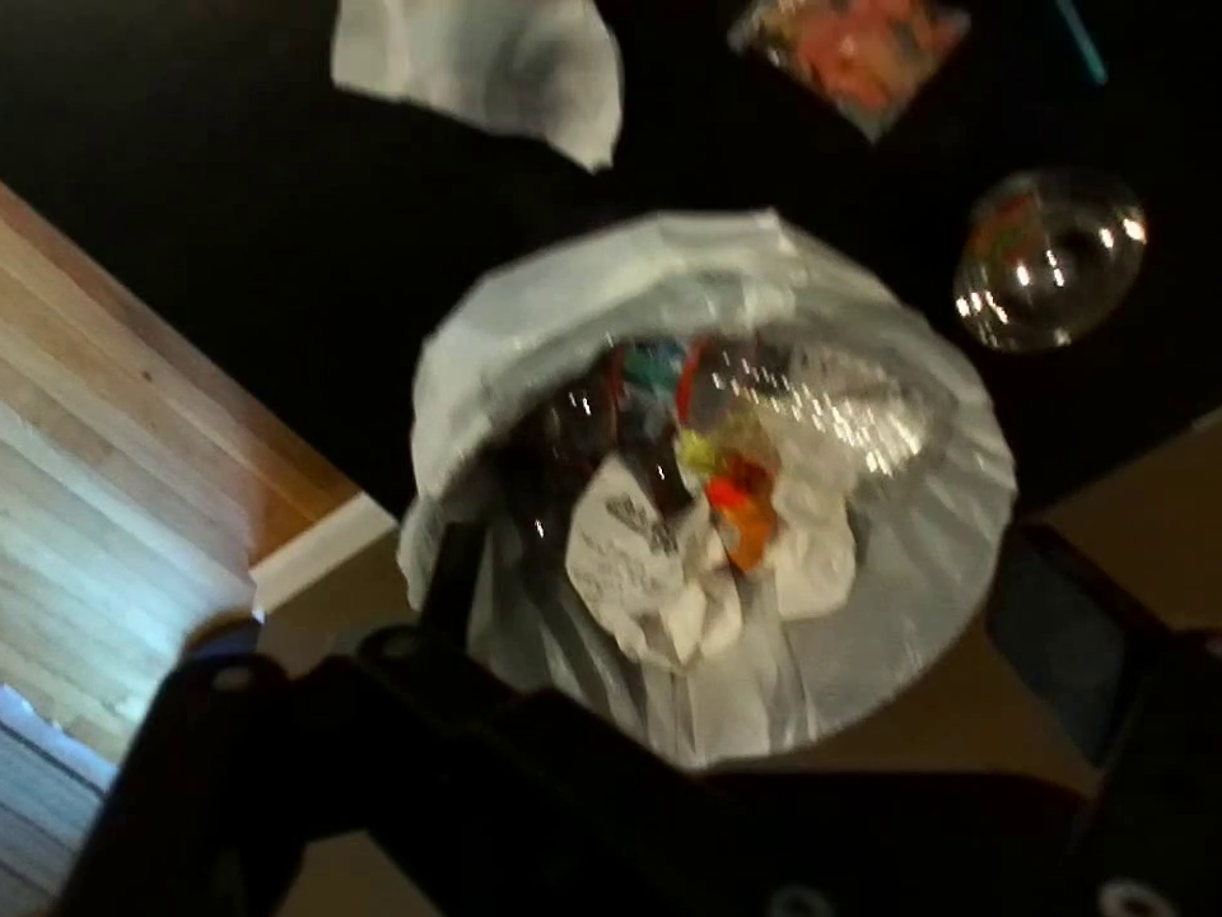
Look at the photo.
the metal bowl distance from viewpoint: 24.4in
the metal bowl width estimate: 4.6in
